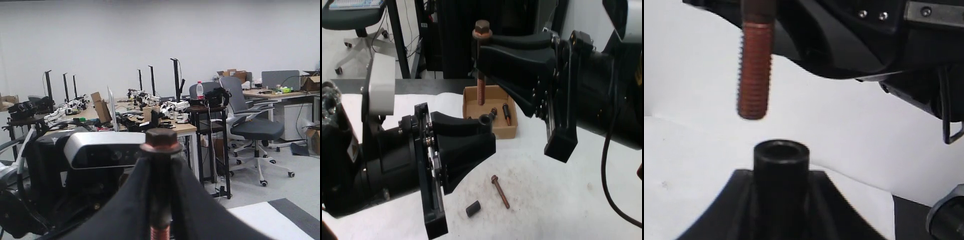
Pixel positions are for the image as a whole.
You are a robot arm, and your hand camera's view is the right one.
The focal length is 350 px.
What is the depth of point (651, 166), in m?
0.664
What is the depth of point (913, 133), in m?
0.669
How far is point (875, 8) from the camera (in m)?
0.132
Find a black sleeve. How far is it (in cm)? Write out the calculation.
Location: (780, 197)
Opposite edges: (756, 199), (805, 199)
Size in pixels = 805 − 756 = 49 px
True size ≈ 1.4 cm
Depth = focal length × true size / size in pixels = 350 × 1.4 / 49 = 10.0 cm
